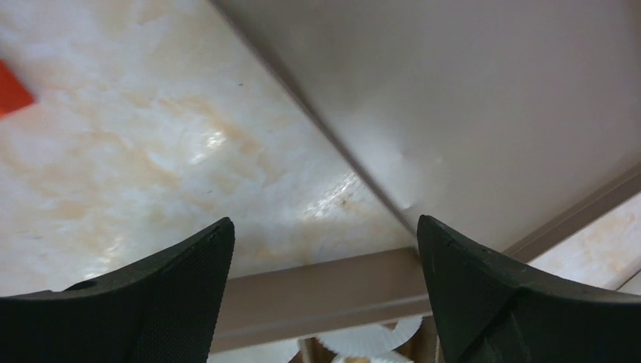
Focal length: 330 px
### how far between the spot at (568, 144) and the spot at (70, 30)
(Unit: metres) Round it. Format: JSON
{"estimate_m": 0.31}

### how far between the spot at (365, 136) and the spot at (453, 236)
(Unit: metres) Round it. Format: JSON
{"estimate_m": 0.11}

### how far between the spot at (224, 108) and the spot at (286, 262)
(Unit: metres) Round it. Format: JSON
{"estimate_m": 0.12}

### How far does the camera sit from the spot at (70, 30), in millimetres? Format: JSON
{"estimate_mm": 164}

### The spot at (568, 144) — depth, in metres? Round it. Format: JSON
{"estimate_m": 0.23}

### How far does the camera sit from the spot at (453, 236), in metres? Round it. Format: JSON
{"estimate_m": 0.11}

